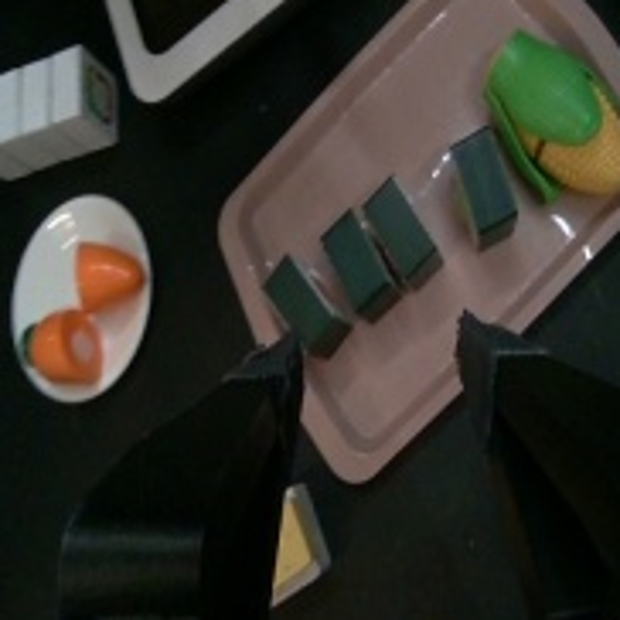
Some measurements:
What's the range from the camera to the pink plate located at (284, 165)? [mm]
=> about 318 mm
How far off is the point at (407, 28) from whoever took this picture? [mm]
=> about 303 mm
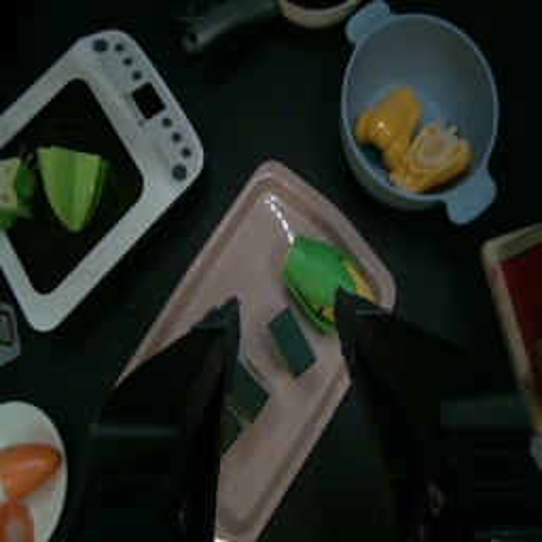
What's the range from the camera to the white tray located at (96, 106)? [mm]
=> about 292 mm
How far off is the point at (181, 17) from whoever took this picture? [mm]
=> about 336 mm
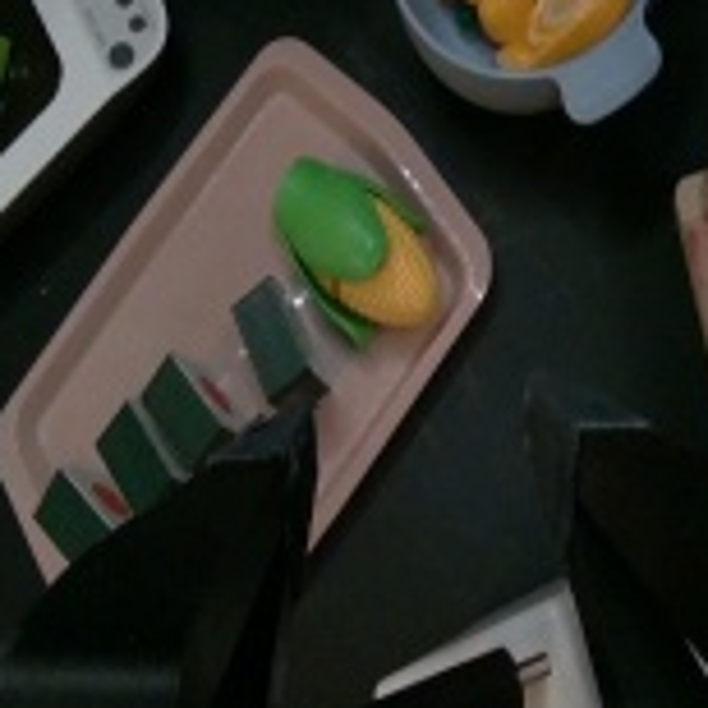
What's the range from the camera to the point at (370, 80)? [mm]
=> about 354 mm
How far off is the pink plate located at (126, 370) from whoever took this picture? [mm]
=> about 357 mm
